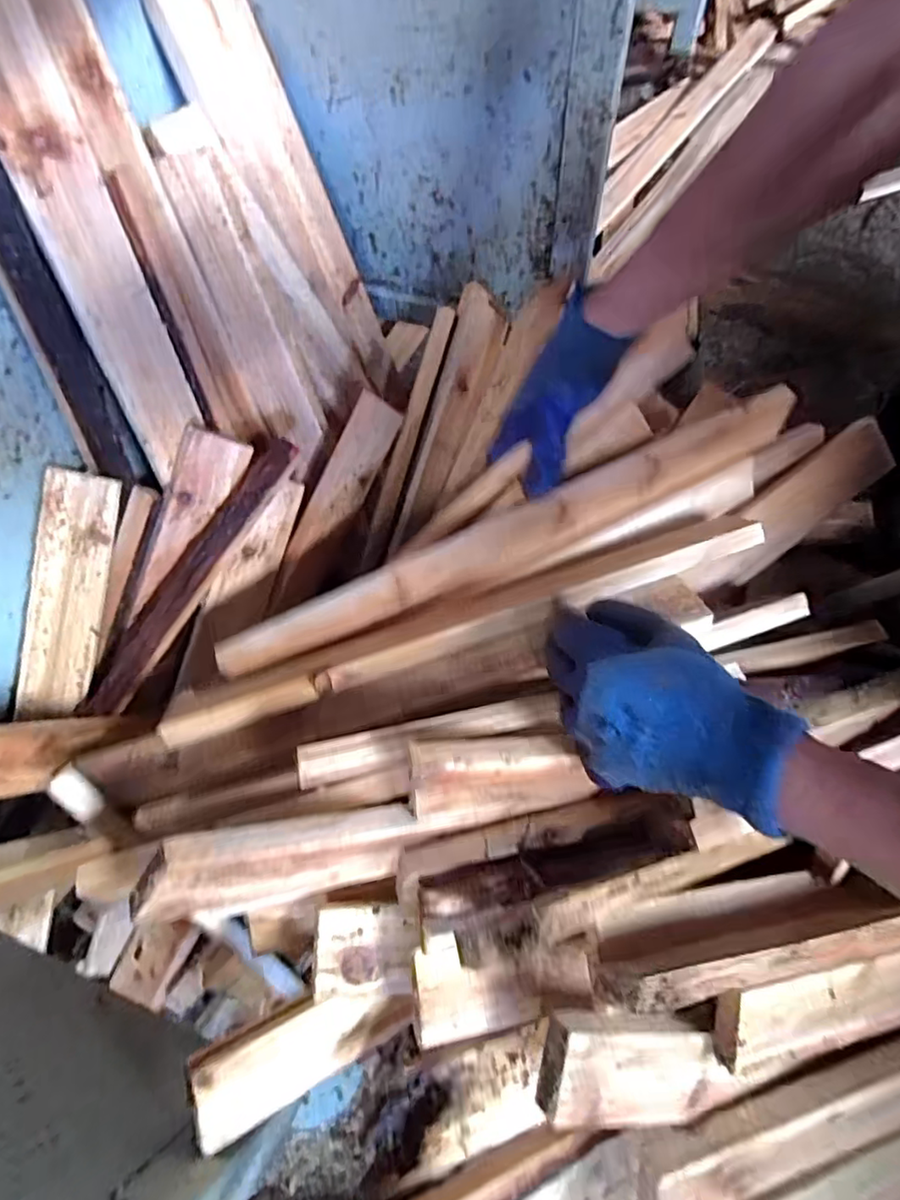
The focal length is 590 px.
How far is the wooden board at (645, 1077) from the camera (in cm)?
33.4
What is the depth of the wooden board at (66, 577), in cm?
49.6
